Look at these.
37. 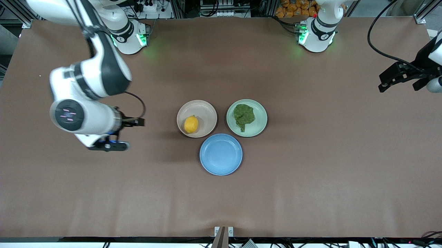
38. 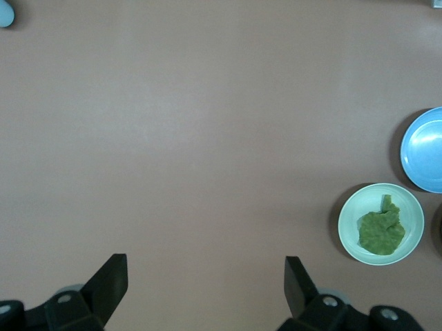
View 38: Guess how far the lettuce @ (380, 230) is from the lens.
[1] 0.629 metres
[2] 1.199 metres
1
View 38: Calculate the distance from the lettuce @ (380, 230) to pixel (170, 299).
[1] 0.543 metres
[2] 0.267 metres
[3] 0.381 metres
1
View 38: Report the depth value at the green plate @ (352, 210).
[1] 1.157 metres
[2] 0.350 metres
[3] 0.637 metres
3
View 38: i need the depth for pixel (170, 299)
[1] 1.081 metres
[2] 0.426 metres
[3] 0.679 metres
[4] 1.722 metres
3
